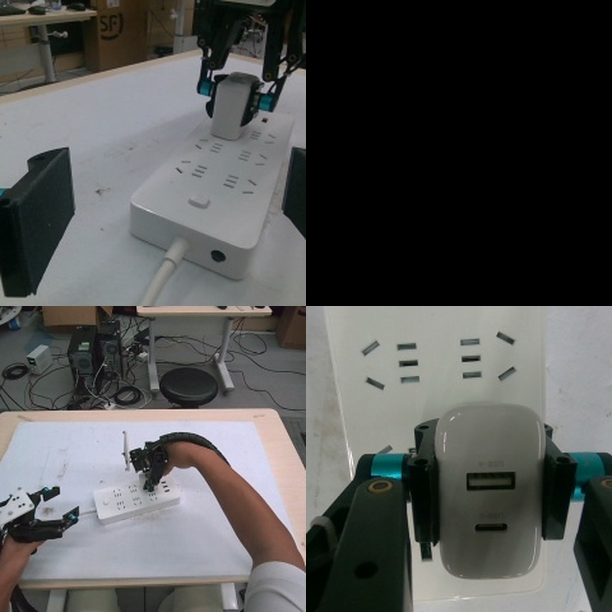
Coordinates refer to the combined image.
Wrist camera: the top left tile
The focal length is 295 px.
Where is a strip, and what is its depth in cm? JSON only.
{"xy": [218, 190], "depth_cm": 21.2}
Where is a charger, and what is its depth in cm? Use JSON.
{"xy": [232, 107], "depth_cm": 26.0}
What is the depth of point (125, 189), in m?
0.26
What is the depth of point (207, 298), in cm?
17.4
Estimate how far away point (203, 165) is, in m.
0.24
